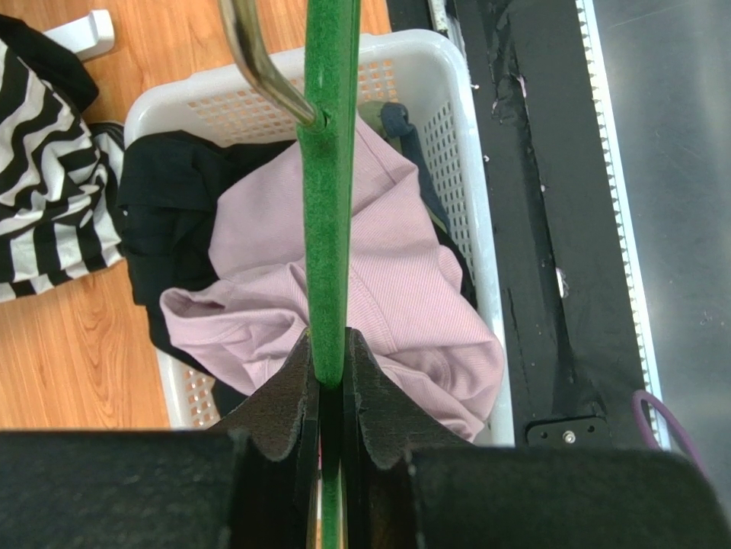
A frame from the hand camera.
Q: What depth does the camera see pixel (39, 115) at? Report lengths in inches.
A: about 13.6 inches
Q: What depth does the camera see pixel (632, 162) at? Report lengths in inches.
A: about 17.0 inches
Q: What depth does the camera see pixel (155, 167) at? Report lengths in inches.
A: about 14.9 inches
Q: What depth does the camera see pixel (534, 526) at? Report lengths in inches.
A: about 1.2 inches
